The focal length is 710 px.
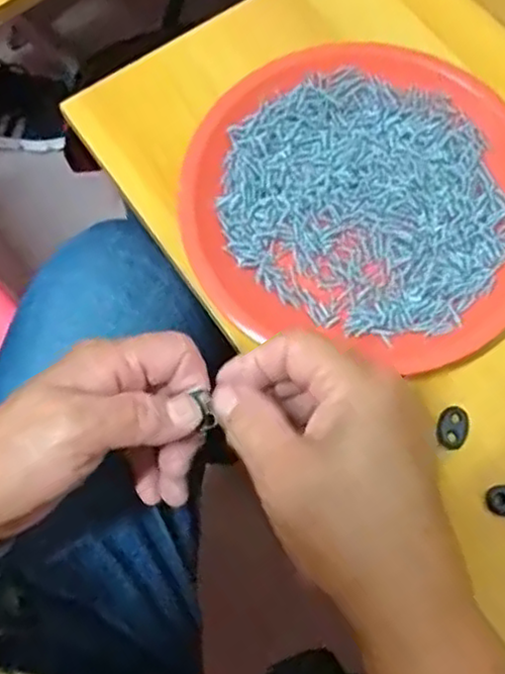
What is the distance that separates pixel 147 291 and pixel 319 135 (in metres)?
0.132

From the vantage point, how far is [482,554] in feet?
1.138

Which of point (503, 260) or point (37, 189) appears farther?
point (37, 189)

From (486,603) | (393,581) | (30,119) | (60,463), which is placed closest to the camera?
(393,581)

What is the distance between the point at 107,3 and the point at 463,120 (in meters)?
0.833

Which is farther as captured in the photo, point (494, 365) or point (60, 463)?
point (494, 365)

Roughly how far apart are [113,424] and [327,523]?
0.097 m

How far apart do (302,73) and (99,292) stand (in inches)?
6.69

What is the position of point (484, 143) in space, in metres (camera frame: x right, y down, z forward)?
(0.131, -0.109, 0.399)

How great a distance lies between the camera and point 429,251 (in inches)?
15.11

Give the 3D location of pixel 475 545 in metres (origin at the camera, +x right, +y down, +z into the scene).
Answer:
(0.111, 0.103, 0.348)

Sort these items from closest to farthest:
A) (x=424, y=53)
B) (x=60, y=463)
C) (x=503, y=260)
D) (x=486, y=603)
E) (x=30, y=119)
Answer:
1. (x=60, y=463)
2. (x=486, y=603)
3. (x=503, y=260)
4. (x=424, y=53)
5. (x=30, y=119)

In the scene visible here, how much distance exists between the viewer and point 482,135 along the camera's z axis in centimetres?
40.0

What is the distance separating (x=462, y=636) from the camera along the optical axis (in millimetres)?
235

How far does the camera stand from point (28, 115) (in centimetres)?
96.1

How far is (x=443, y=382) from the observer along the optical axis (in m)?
0.367

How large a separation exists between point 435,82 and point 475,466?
0.721 ft

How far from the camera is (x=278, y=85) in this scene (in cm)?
40.4

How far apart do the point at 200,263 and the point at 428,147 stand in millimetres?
147

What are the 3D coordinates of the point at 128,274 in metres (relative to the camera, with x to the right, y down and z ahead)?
(-0.069, -0.035, 0.397)

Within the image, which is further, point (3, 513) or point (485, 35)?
point (485, 35)

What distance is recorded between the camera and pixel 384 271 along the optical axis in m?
0.384

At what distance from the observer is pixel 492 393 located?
0.367 metres
